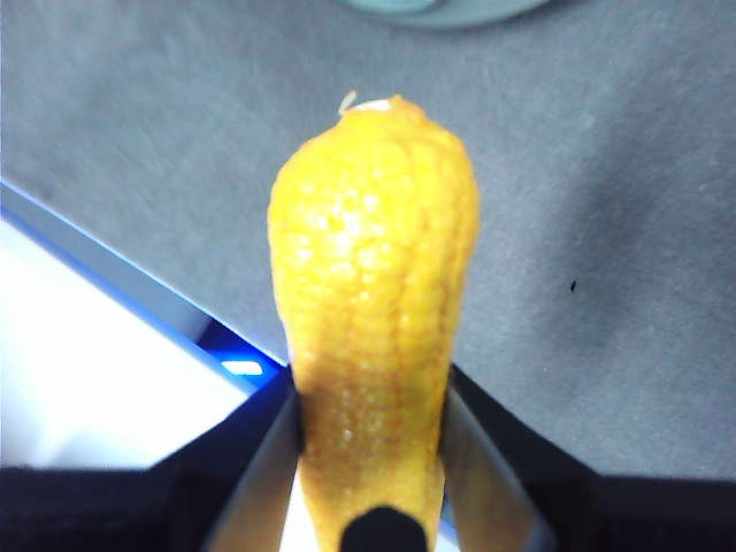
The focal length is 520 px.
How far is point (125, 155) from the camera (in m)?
0.356
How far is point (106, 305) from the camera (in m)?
0.351
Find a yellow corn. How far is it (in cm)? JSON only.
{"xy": [374, 206], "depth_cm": 9.0}
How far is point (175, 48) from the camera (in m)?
0.355
